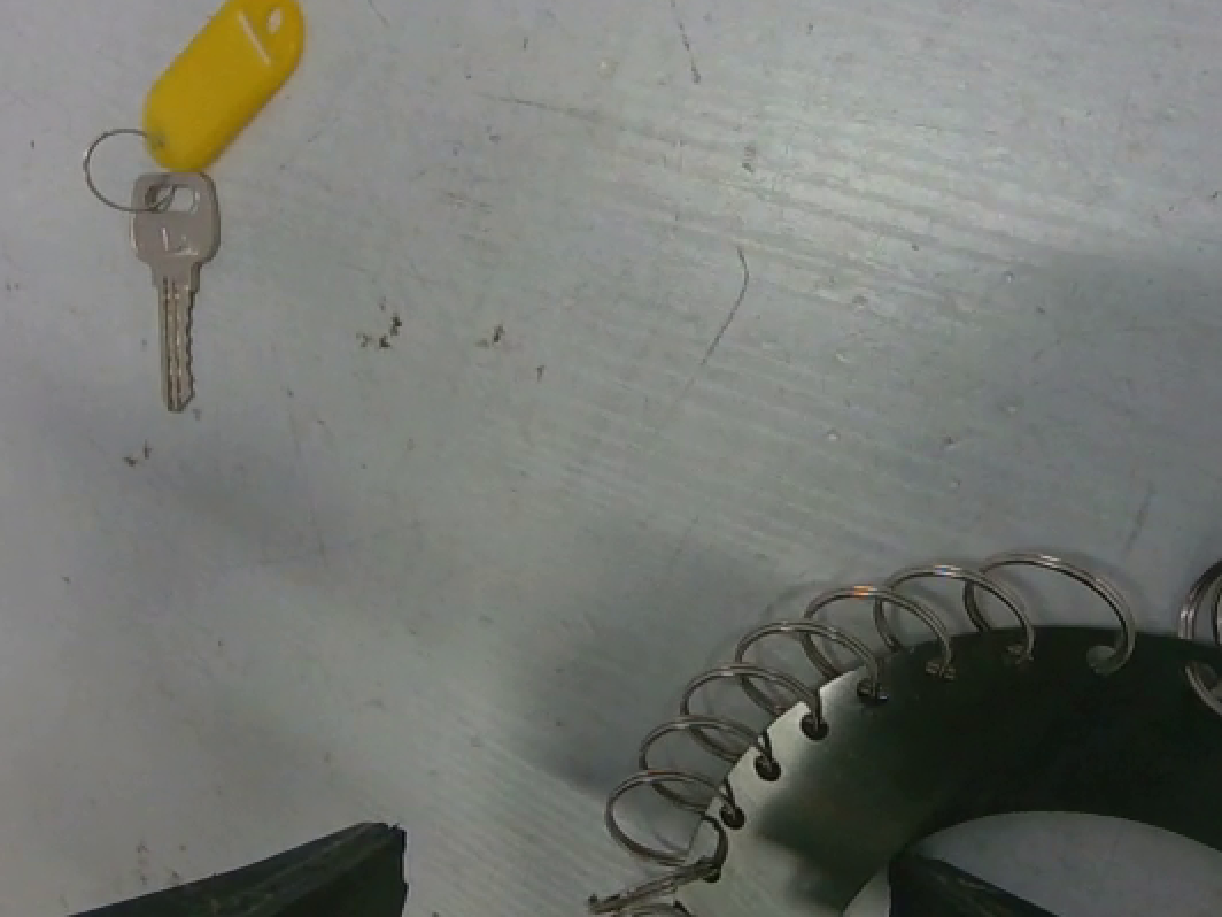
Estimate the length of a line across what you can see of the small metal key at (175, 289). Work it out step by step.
Real size ≈ 5.0 cm
Endpoints: (175, 173), (175, 410)
Apparent size = 410 - 173 = 237 px
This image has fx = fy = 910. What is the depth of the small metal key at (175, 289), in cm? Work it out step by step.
Distance = focal length · real size / apparent size = 910 · 5.0 / 237 = 19.2 cm
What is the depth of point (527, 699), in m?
0.17
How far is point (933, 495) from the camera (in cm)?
13.1
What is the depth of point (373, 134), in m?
0.16
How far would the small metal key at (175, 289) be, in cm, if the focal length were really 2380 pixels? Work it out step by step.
Distance = focal length · real size / apparent size = 2380 · 5.0 / 237 = 50.2 cm
